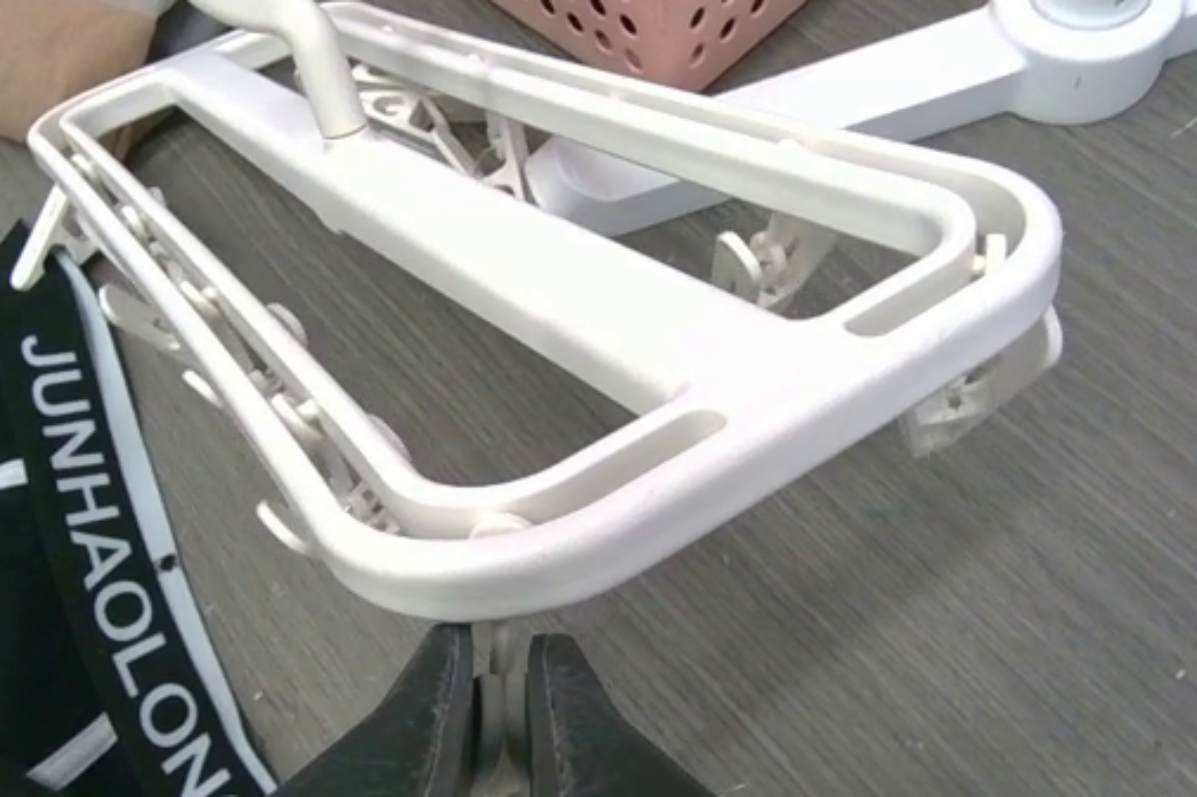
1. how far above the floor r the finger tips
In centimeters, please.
14.5
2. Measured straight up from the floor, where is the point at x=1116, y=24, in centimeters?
2.9
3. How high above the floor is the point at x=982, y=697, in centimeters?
0.0
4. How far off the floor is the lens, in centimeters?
28.7
